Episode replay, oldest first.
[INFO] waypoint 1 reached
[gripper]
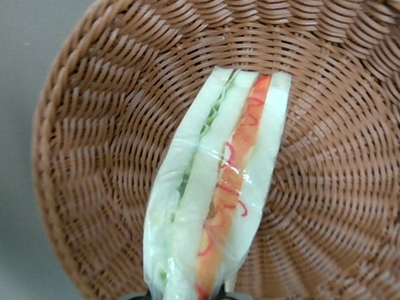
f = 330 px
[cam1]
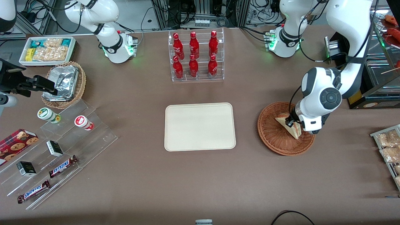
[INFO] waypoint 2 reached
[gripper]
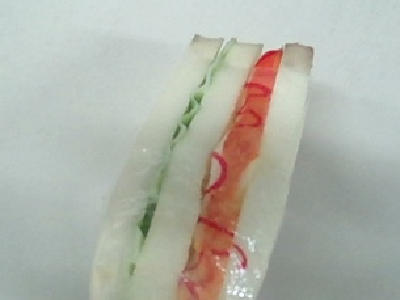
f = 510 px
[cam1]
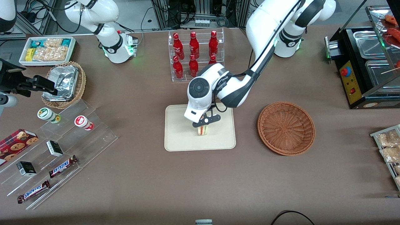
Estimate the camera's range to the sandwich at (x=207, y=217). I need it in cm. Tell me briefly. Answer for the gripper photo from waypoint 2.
Around 13.7 cm.

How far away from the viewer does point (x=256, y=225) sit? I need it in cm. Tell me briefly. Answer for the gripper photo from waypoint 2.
Around 13.7 cm.

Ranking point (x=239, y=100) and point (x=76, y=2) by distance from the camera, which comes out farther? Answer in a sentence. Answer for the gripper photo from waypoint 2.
It would be point (x=76, y=2).

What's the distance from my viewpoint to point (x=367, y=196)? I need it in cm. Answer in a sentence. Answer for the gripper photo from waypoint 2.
Point (x=367, y=196) sits about 25.9 cm away.

